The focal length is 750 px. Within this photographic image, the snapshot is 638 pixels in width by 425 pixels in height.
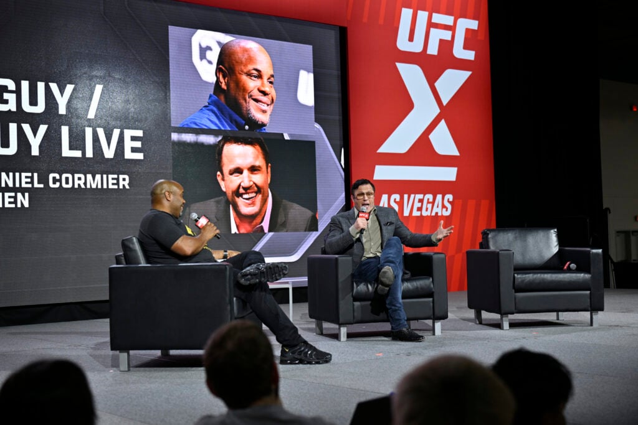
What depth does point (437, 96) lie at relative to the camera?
9.16 m

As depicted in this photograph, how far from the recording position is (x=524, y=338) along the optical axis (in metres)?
5.08

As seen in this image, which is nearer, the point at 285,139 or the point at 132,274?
the point at 132,274

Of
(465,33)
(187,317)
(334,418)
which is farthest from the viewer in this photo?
(465,33)

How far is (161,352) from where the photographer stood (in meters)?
4.78

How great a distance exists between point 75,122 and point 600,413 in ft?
17.4

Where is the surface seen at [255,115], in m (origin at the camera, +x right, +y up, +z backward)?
(-0.65, 1.00, -7.71)

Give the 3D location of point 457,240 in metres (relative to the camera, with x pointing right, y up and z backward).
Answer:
(1.71, -0.35, -9.28)

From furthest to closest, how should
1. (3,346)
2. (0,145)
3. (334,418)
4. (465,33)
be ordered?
(465,33) → (0,145) → (3,346) → (334,418)

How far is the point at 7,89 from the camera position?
6410 millimetres

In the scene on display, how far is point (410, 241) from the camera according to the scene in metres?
5.58

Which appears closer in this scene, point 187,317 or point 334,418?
point 334,418

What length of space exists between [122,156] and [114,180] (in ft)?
0.79

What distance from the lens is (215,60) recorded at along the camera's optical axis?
754 cm

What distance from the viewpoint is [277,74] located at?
25.9ft

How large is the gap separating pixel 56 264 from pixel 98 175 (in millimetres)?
890

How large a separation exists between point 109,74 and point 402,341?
150 inches

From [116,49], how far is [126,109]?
22.6 inches

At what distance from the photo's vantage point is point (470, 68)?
9516mm

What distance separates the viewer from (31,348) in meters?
5.05

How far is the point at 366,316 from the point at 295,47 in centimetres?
386

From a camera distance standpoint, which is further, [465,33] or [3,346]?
[465,33]

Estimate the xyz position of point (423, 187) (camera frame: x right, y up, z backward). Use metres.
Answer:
(1.27, 0.30, -9.01)
